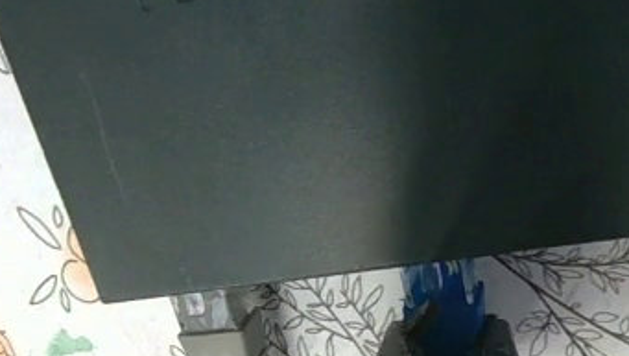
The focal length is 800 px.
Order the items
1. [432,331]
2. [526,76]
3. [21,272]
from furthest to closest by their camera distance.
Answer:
[21,272] > [432,331] > [526,76]

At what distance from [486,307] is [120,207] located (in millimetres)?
66

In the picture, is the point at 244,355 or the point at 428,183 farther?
the point at 244,355

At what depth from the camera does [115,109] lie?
125 millimetres

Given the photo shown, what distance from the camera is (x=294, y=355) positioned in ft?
0.535

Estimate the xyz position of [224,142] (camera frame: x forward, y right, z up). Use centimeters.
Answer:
(12.2, -1.3, 0.5)

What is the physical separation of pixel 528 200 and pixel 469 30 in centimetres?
2.6

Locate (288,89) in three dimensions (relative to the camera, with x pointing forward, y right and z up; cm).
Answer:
(11.7, -0.3, 1.2)

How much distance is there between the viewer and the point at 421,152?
0.377 feet

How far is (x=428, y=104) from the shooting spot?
11.2cm

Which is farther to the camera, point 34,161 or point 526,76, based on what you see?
point 34,161

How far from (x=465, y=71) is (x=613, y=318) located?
6.1 centimetres

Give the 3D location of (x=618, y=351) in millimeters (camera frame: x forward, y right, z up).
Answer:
(141, 57, -32)

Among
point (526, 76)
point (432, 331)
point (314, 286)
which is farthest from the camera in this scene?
point (314, 286)

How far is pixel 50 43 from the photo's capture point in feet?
0.408

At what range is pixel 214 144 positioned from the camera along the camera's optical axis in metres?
0.123

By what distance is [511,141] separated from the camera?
0.364 ft

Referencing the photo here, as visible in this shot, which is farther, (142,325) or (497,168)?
(142,325)

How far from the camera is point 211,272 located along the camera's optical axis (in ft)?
0.431

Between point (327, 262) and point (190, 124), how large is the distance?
0.029 metres

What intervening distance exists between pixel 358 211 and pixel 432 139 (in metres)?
0.016

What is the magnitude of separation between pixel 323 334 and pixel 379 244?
4.4 centimetres

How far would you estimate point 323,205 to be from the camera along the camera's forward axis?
0.122m
